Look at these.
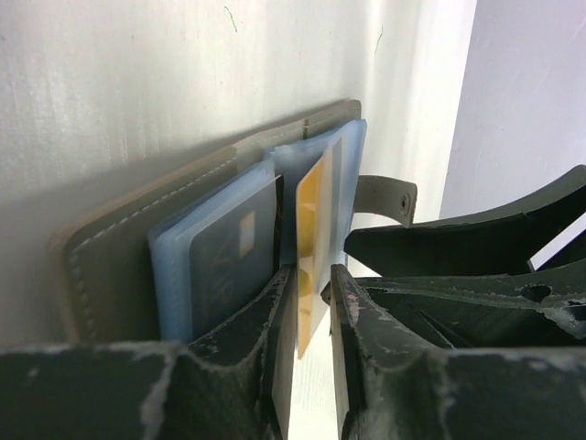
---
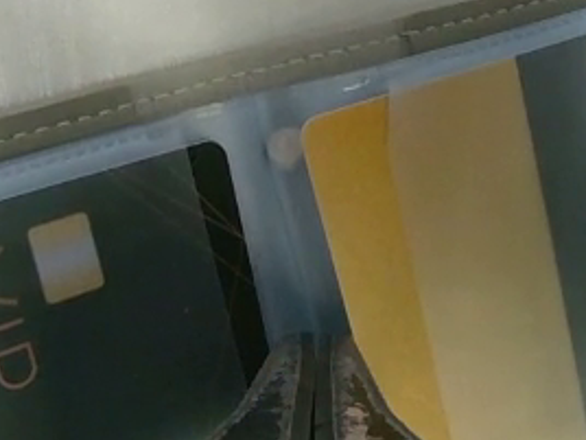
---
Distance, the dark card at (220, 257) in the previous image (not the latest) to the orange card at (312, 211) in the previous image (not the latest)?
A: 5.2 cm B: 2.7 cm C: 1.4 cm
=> A
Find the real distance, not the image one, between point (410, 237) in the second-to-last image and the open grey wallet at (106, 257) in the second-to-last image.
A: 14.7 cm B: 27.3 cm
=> A
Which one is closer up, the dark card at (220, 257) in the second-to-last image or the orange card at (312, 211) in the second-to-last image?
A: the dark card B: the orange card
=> A
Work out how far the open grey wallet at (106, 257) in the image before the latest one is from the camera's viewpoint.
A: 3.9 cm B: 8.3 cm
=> B
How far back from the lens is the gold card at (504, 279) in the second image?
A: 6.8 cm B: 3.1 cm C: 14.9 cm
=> C
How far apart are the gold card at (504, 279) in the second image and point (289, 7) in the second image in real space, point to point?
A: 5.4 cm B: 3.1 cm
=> A
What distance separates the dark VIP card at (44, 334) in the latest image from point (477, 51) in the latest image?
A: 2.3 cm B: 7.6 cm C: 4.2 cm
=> B
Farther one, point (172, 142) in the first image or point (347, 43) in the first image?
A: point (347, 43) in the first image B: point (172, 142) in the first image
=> A
